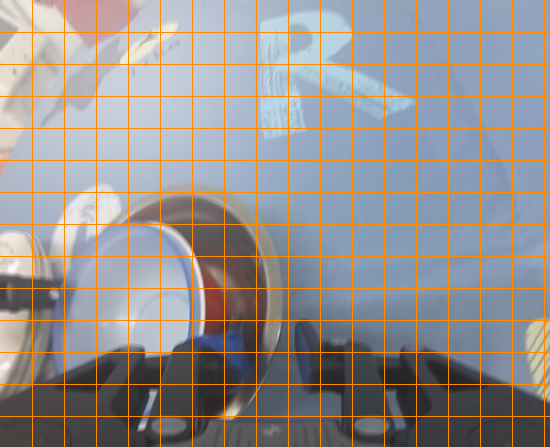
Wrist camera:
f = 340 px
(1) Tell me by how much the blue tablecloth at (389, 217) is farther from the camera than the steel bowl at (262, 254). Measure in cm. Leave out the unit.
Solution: 5.3
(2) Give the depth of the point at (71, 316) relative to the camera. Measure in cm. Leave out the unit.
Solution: 14.9
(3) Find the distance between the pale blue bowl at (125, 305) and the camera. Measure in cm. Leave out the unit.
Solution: 15.9
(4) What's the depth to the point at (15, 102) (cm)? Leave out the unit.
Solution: 61.1
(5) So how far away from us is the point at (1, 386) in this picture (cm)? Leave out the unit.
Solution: 18.3
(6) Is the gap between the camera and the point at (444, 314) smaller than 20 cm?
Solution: yes
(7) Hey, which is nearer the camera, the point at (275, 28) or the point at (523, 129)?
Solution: point at (523, 129)
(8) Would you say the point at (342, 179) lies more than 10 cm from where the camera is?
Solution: yes
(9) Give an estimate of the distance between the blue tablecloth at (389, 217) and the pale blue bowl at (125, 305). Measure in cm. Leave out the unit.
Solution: 15.2
